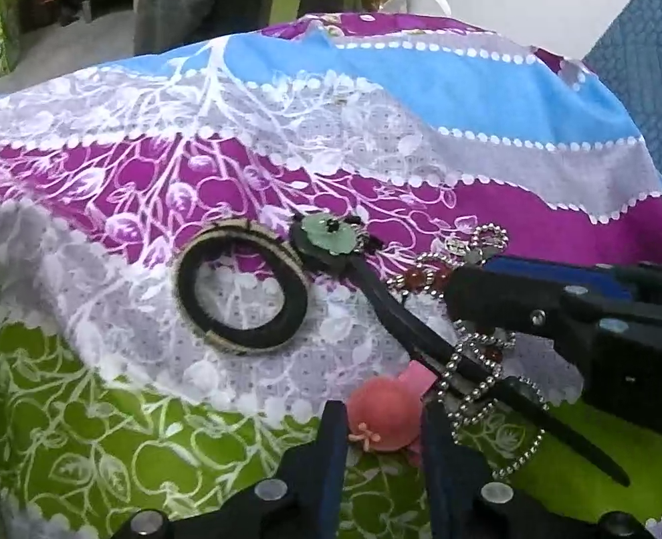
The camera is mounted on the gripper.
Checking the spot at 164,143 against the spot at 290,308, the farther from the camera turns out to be the spot at 164,143.
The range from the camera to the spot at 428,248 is 17.5 centimeters.
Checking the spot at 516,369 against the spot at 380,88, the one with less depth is the spot at 516,369.
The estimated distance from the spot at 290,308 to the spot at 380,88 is 13.2 centimeters.
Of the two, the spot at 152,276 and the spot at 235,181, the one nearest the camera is the spot at 152,276.
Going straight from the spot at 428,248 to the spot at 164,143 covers 12.5 centimeters.
